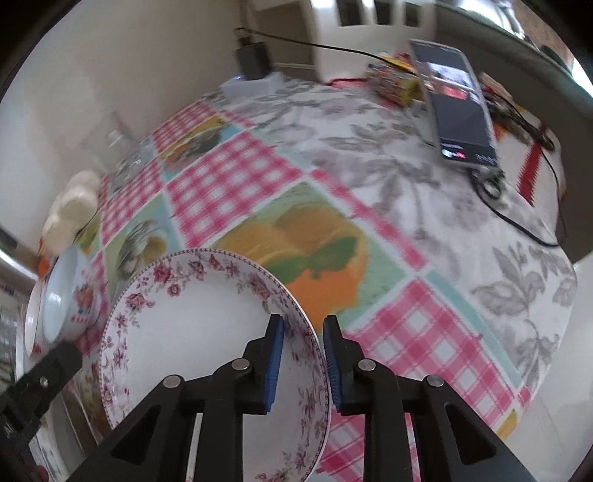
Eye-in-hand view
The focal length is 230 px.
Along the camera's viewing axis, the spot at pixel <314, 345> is 10 centimetres out.
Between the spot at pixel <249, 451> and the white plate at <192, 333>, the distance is 9 centimetres.
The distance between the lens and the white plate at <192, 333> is 14 centimetres.
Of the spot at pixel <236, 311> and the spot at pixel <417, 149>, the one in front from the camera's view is the spot at pixel <236, 311>.
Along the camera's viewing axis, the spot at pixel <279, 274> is 16 centimetres out.
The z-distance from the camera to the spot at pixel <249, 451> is 10 centimetres.
